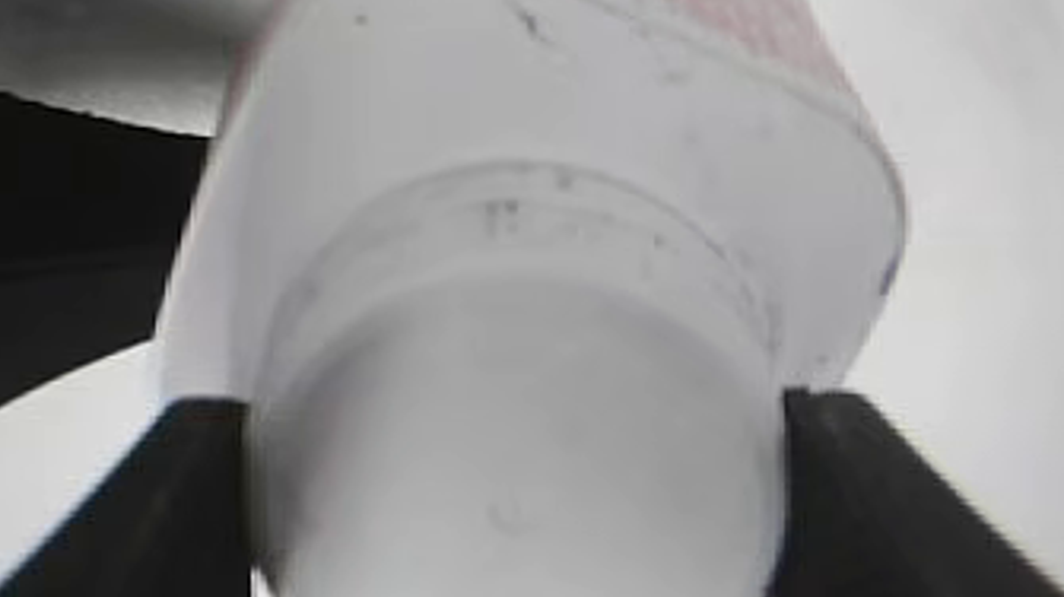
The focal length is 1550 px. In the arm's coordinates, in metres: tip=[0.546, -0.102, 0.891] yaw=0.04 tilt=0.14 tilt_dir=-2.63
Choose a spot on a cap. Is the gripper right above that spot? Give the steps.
Cap: at (500, 487)
Where the gripper would land: (519, 514)
Offset right in the picture ≈ -0.001 m
Offset up in the picture ≈ 0.010 m
Picture right, in the arm's axes = (cos(yaw), sin(yaw)) = (cos(0.04), sin(0.04)) = (0.999, 0.040)
Picture up, in the arm's axes = (-sin(yaw), cos(yaw)) = (-0.040, 0.999)
Move = offset right · picture right + offset up · picture up = -0.001 · (0.999, 0.040) + 0.010 · (-0.040, 0.999) = (-0.001, 0.010) m
Goal = tip + move = (0.546, -0.102) + (-0.001, 0.010) = (0.545, -0.092) m
Length of the move = √((-0.001)² + 0.010²) = 0.010 m
Lined up (within 0.02 m)? 0.010 < 0.02, so yes
